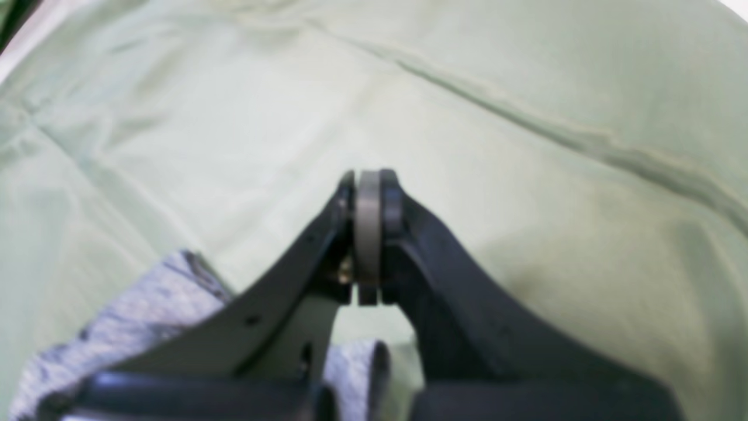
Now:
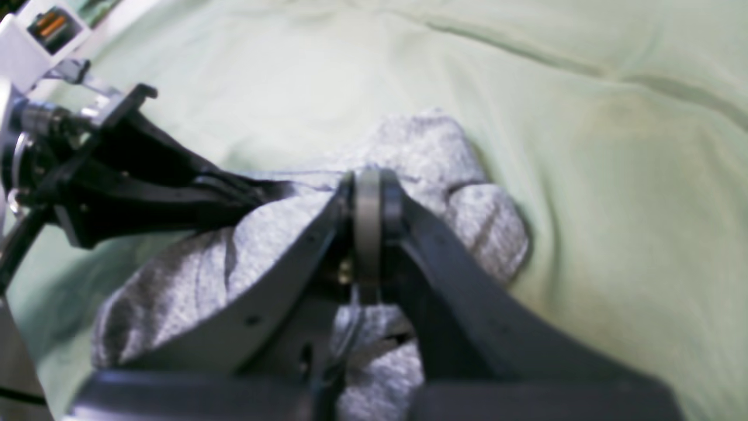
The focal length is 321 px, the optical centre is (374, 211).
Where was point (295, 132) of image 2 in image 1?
[244, 188]
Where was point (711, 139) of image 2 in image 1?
[706, 247]
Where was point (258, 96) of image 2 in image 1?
[204, 135]
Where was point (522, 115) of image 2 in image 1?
[500, 195]
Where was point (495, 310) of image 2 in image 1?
on the gripper
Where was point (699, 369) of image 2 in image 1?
out of view
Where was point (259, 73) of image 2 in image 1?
[207, 106]
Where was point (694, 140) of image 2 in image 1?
[687, 247]
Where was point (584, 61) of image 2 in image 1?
[571, 131]
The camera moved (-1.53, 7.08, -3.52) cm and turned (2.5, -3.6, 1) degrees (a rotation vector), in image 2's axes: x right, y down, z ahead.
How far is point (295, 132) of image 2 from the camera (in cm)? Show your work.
In image 1: (244, 188)
Lens distortion: small
Corrected for the turn = (244, 188) rotated by (-2.5, 3.6, -1) degrees = (267, 204)
Disparity in y = 204 - 132 = 72 px
Pixels from centre = 204 - 211 = -7 px
Depth = (focal length * move down - pixels from centre * move ahead) / disparity = (321 * 7.08 - (-7) * (-3.52)) / 72 = (2272.68 - 24.64) / 72 = 2248.04 / 72 = 31.2 cm
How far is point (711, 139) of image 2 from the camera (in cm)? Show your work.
In image 1: (706, 247)
Lens distortion: small
Corrected for the turn = (706, 247) rotated by (-2.5, 3.6, -1) degrees = (754, 258)
Disparity in y = 258 - 139 = 119 px
Pixels from centre = 258 - 211 = 47 px
Depth = (focal length * move down - pixels from centre * move ahead) / disparity = (321 * 7.08 - 47 * (-3.52)) / 119 = (2272.68 - (-165.44)) / 119 = 2438.12 / 119 = 20.5 cm
